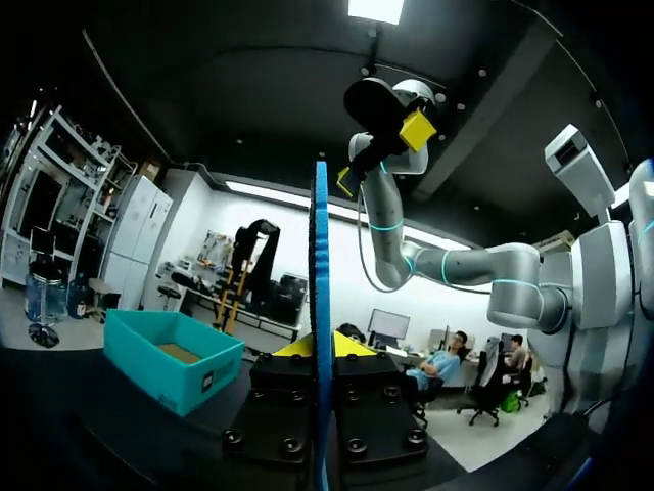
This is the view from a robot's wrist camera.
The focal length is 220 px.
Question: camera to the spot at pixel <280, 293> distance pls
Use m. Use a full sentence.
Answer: By my estimate, the spot at pixel <280, 293> is 2.80 metres from the camera.

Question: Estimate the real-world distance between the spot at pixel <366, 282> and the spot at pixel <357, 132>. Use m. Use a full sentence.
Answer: The real-world distance between the spot at pixel <366, 282> and the spot at pixel <357, 132> is approximately 2.20 metres.

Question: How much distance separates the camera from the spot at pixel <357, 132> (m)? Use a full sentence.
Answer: The range from the camera to the spot at pixel <357, 132> is 2.53 metres.

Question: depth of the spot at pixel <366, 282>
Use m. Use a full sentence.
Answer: Relative to the camera, the spot at pixel <366, 282> sits at a depth of 3.27 metres.

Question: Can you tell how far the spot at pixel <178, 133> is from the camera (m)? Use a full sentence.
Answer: From the viewpoint of this photo, the spot at pixel <178, 133> is 2.82 metres away.

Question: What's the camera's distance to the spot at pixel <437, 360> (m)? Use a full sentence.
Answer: The distance from the camera to the spot at pixel <437, 360> is 1.97 metres.

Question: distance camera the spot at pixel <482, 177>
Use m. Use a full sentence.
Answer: The spot at pixel <482, 177> has a depth from the camera of 2.34 metres.

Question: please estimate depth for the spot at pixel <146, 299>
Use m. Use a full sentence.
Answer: The spot at pixel <146, 299> has a depth from the camera of 2.39 metres.

